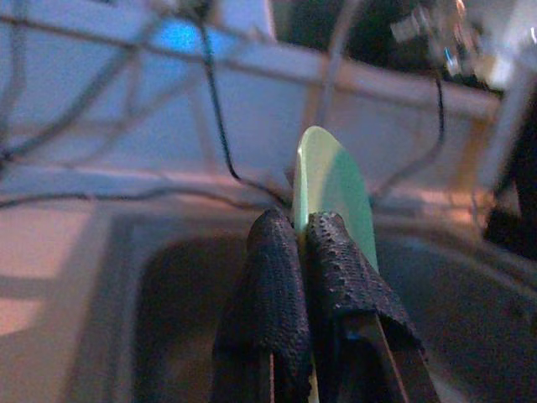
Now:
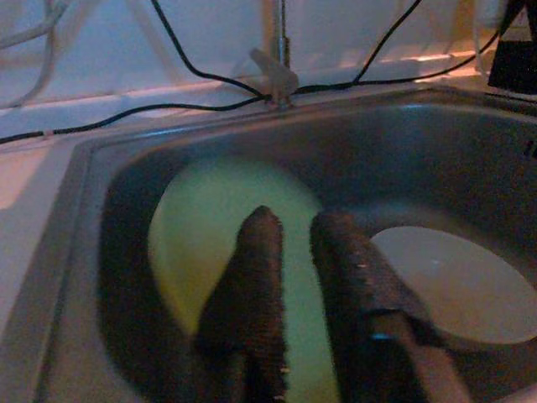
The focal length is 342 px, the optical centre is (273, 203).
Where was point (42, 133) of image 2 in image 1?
[85, 196]
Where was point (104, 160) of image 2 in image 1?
[138, 240]
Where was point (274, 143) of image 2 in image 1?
hidden
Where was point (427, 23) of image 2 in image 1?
[435, 170]
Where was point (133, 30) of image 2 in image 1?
[190, 127]
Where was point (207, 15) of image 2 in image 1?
[255, 128]
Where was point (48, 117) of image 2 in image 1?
[93, 182]
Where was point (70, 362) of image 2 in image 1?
out of view
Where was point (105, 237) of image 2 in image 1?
[134, 328]
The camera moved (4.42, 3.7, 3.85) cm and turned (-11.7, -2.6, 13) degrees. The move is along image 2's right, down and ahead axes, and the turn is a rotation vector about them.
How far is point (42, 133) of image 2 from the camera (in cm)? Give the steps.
In image 1: (85, 196)
Lens distortion: small
With the camera's turn undone = (85, 196) rotated by (11.7, 2.6, -13) degrees = (98, 167)
Disparity in x = 98 − 42 = 56 px
Pixels from centre = 98 − 273 = -175 px
Depth = (focal length × move right − pixels from centre × move ahead) ÷ disparity = (342 × 4.42 − (-175) × 3.85) ÷ 56 = (1511.64 − (-673.75)) ÷ 56 = 2185.39 ÷ 56 = 39.0 cm
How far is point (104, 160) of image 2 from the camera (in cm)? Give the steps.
In image 1: (138, 240)
Lens distortion: small
With the camera's turn undone = (138, 240) rotated by (11.7, 2.6, -13) degrees = (160, 197)
Disparity in x = 160 − 104 = 56 px
Pixels from centre = 160 − 273 = -113 px
Depth = (focal length × move right − pixels from centre × move ahead) ÷ disparity = (342 × 4.42 − (-113) × 3.85) ÷ 56 = (1511.64 − (-435.05)) ÷ 56 = 1946.69 ÷ 56 = 34.8 cm
